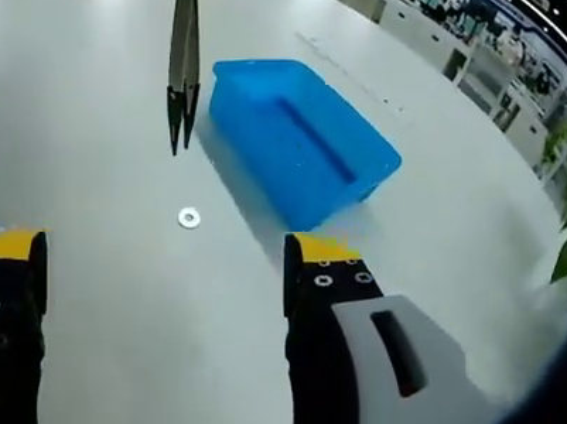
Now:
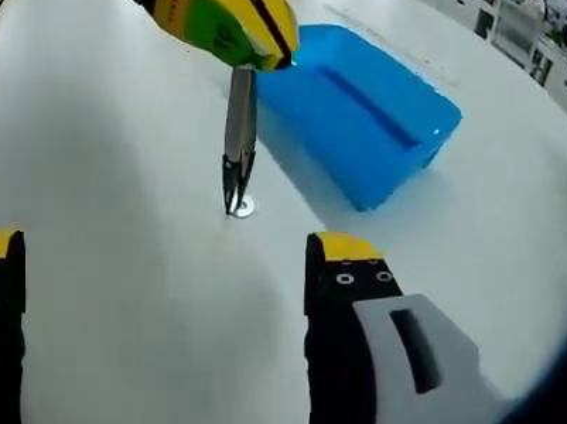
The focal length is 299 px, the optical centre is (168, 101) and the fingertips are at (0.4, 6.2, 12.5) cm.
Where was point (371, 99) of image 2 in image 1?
[318, 132]
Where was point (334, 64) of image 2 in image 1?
[288, 95]
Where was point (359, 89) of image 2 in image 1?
[308, 122]
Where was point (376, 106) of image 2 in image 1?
[322, 139]
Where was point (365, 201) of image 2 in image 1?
[299, 224]
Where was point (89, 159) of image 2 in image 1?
[61, 157]
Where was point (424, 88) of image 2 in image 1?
[369, 130]
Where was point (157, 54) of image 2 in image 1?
[127, 59]
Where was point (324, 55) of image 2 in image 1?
[280, 87]
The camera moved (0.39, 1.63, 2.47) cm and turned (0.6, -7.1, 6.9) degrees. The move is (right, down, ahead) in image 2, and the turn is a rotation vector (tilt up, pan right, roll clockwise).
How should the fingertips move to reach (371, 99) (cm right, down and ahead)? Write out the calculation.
Match in image 1: (318, 132)
Lens distortion: too large to triangulate
Depth: about 24.0 cm
Right of the camera: about 19.5 cm
Down from the camera: about -0.2 cm
From the fingertips = (right, down, depth) - fingertips = (19.5, -0.2, 24.0) - (0.4, 6.2, 12.5) = (19.1, -6.4, 11.5) cm
Between the fingers? no
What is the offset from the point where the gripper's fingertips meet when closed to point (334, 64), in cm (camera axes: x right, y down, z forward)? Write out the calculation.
Match in image 1: (288, 95)
Lens distortion: too large to triangulate
Depth: about 27.9 cm
Right of the camera: about 17.5 cm
Down from the camera: about -4.0 cm
From the fingertips = (right, down, depth) - fingertips = (17.5, -4.0, 27.9) - (0.4, 6.2, 12.5) = (17.1, -10.2, 15.4) cm
Between the fingers? no
